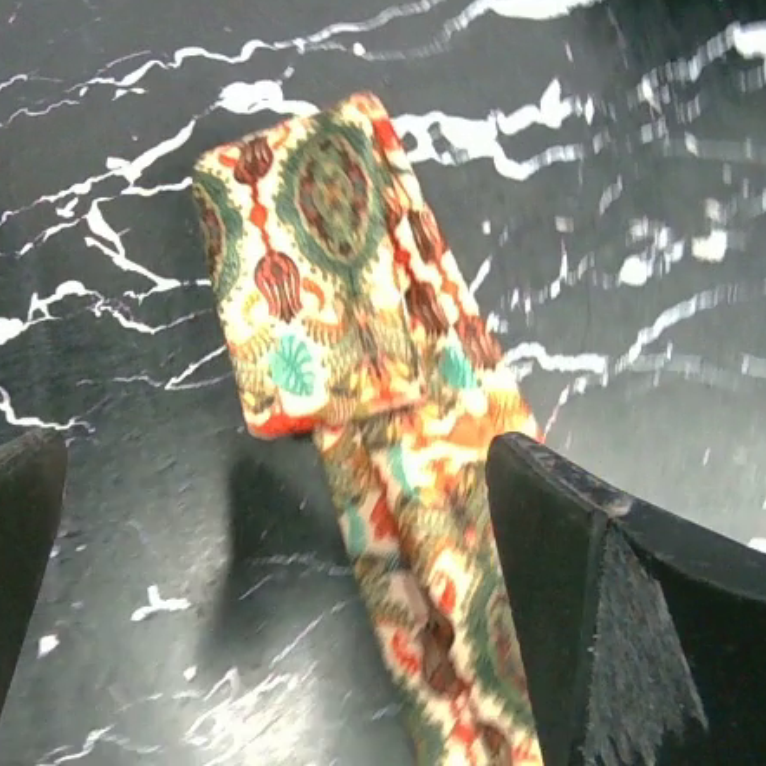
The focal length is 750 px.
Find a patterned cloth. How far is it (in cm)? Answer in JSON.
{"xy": [363, 349], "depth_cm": 18.1}
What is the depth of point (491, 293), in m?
0.22
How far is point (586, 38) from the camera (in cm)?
23.0
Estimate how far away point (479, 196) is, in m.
0.22
